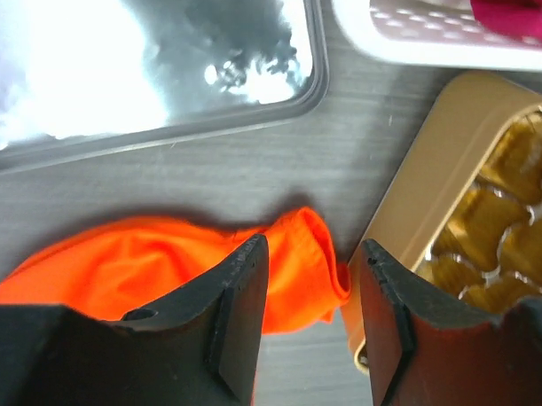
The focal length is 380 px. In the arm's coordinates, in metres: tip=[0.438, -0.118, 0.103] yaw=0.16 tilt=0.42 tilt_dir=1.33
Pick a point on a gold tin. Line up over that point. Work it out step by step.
Gold tin: pixel (536, 206)
Where the gripper would land: (290, 164)
Gap right in the picture ≈ 0.134 m
Gap up in the picture ≈ -0.020 m
Picture right, in the arm's axes = (cos(yaw), sin(yaw)) = (cos(0.16), sin(0.16)) = (0.987, 0.159)
Picture up, in the arm's axes = (-sin(yaw), cos(yaw)) = (-0.159, 0.987)
Move = gap right * picture right + gap up * picture up = 0.134 * (0.987, 0.159) + (-0.020) * (-0.159, 0.987) = (0.135, 0.002) m
Target = tip + move = (0.438, -0.118) + (0.135, 0.002) = (0.573, -0.116) m
Distance to move = sqrt(0.135^2 + 0.002^2) = 0.135 m
Already lined up (within 0.02 m)? 0.135 >= 0.02, so no
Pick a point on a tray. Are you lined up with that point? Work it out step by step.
Tray: pixel (95, 68)
Where the gripper would land: (290, 164)
Gap right in the picture ≈ -0.088 m
Gap up in the picture ≈ 0.056 m
Picture right, in the arm's axes = (cos(yaw), sin(yaw)) = (cos(0.16), sin(0.16)) = (0.987, 0.159)
Picture up, in the arm's axes = (-sin(yaw), cos(yaw)) = (-0.159, 0.987)
Move = gap right * picture right + gap up * picture up = -0.088 * (0.987, 0.159) + 0.056 * (-0.159, 0.987) = (-0.096, 0.041) m
Target = tip + move = (0.438, -0.118) + (-0.096, 0.041) = (0.342, -0.077) m
Distance to move = sqrt((-0.096)^2 + 0.041^2) = 0.104 m
Lined up (within 0.02 m)? 0.104 >= 0.02, so no
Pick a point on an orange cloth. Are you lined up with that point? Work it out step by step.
Orange cloth: pixel (115, 266)
Where the gripper would land: (290, 164)
Gap right in the picture ≈ -0.101 m
Gap up in the picture ≈ -0.050 m
Picture right, in the arm's axes = (cos(yaw), sin(yaw)) = (cos(0.16), sin(0.16)) = (0.987, 0.159)
Picture up, in the arm's axes = (-sin(yaw), cos(yaw)) = (-0.159, 0.987)
Move = gap right * picture right + gap up * picture up = -0.101 * (0.987, 0.159) + (-0.050) * (-0.159, 0.987) = (-0.092, -0.065) m
Target = tip + move = (0.438, -0.118) + (-0.092, -0.065) = (0.346, -0.183) m
Distance to move = sqrt((-0.092)^2 + (-0.065)^2) = 0.113 m
Lined up (within 0.02 m)? 0.113 >= 0.02, so no
